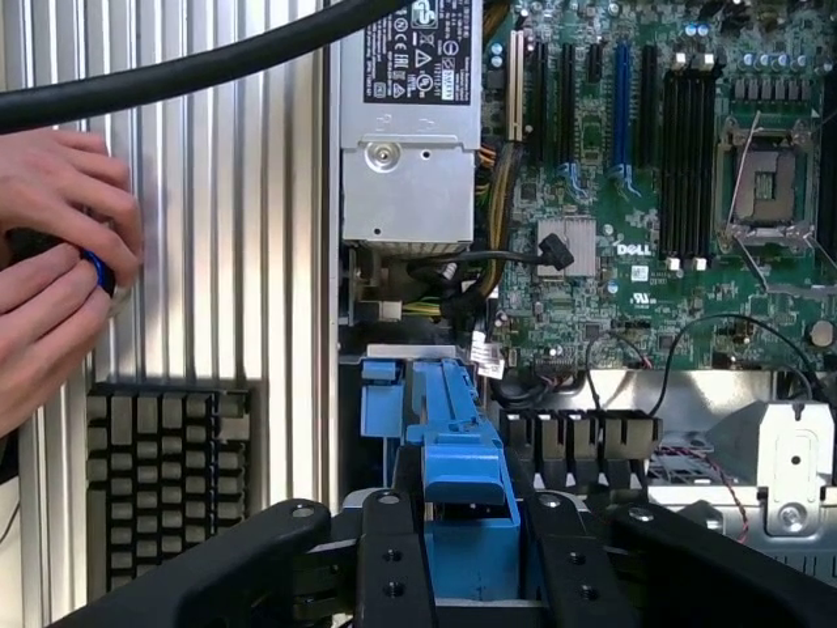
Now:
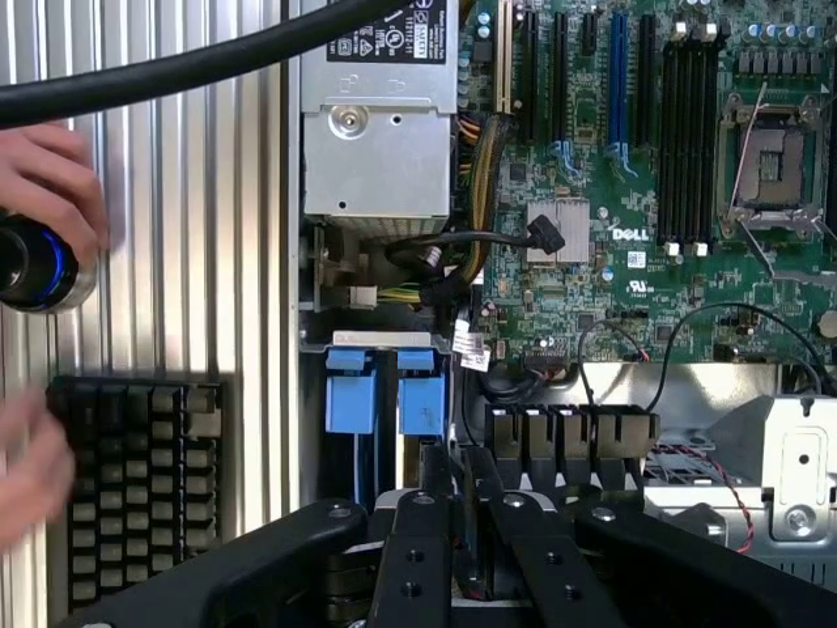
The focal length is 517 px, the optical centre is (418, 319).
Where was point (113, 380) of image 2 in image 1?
[147, 386]
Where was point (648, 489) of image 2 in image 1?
[651, 488]
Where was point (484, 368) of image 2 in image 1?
[499, 376]
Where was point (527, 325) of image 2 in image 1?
[537, 334]
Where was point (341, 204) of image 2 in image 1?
[376, 231]
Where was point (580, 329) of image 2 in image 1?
[586, 338]
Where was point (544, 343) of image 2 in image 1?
[553, 352]
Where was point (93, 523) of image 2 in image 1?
[130, 522]
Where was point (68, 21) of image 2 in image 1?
[107, 51]
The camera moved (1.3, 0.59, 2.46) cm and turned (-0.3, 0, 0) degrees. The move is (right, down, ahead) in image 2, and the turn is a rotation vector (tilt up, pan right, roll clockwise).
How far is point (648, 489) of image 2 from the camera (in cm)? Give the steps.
In image 1: (651, 488)
Lens distortion: small
With the camera's turn undone = (651, 488) rotated by (0.3, 0, 0) degrees = (651, 485)
Disparity in y = 485 − 489 = -4 px, too small to triangulate
Depth ≈ 30.2 cm
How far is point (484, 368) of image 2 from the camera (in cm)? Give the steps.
In image 1: (499, 376)
Lens distortion: small
With the camera's turn undone = (499, 376) rotated by (0.3, 0, 0) degrees = (499, 373)
Disparity in x = 499 − 484 = 15 px
Pixels from centre = 499 − 418 = 81 px
Depth = (focal length × move right − pixels from centre × move ahead) / disparity = (517 × 1.3 − 81 × 2.46) / 15 = (672.1 − 199.26) / 15 = 472.84 / 15 = 31.5 cm
